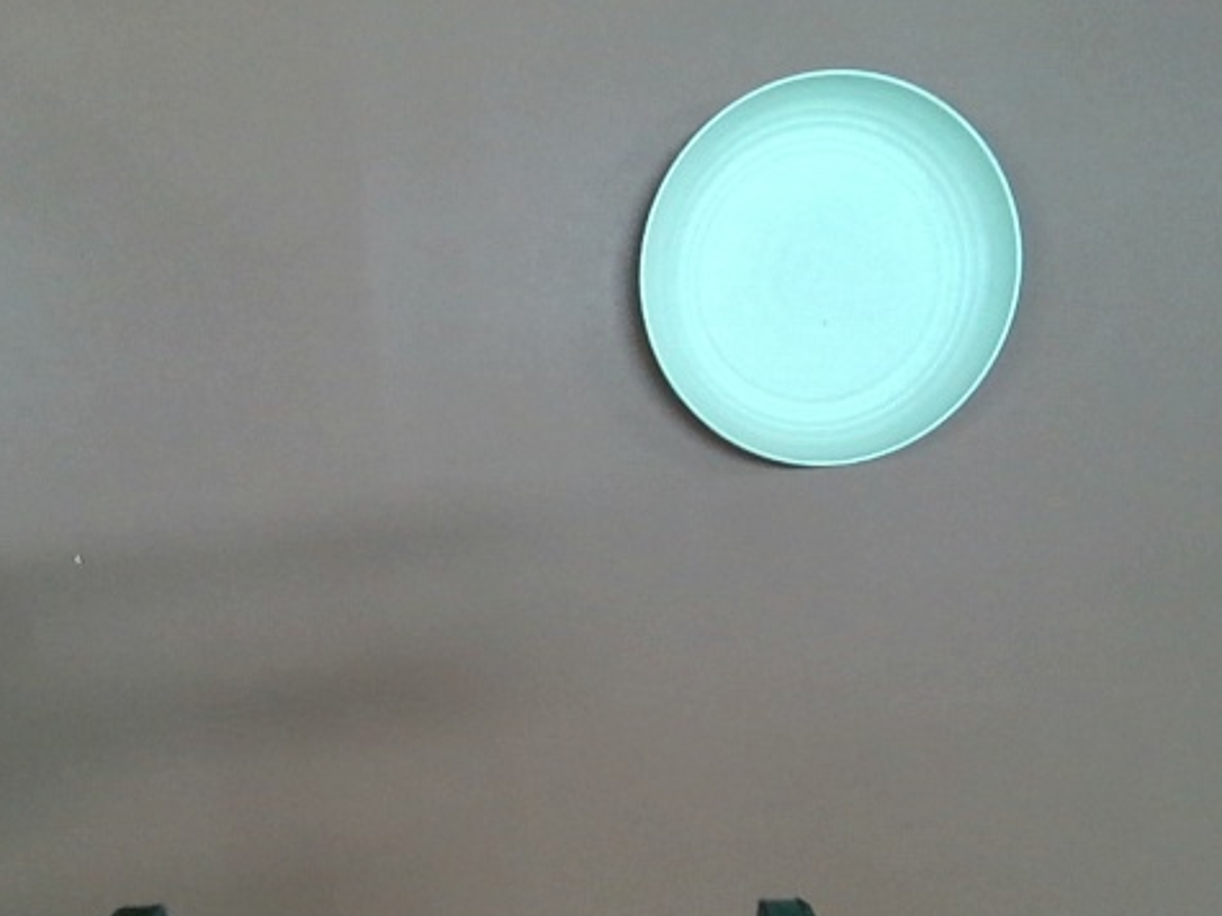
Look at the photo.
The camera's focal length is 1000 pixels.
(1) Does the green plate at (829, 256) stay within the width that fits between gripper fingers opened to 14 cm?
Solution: no
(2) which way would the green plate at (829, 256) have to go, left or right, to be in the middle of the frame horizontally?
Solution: left
